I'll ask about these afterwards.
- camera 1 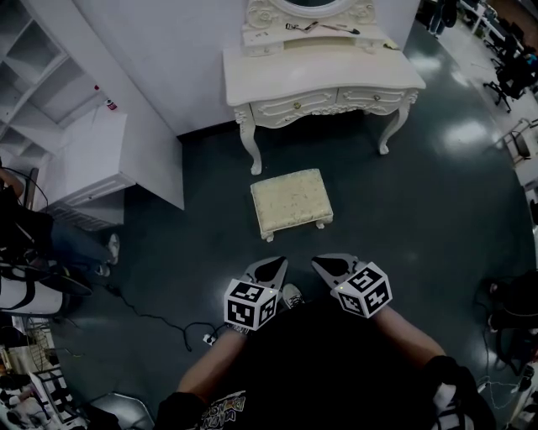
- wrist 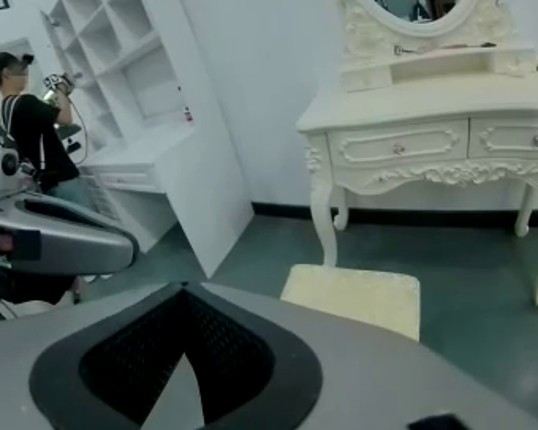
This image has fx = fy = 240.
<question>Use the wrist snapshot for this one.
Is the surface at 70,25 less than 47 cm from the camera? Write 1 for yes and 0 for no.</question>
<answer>0</answer>
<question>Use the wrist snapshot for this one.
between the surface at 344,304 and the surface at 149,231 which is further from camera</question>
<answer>the surface at 149,231</answer>
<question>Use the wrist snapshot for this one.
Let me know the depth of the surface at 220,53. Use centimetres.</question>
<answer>about 94.1 cm</answer>
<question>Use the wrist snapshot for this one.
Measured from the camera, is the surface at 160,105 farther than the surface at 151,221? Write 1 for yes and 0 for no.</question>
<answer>0</answer>
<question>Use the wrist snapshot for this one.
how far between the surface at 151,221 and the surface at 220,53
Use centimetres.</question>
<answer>about 117.6 cm</answer>
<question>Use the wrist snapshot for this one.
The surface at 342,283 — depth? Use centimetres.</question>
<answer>about 67.6 cm</answer>
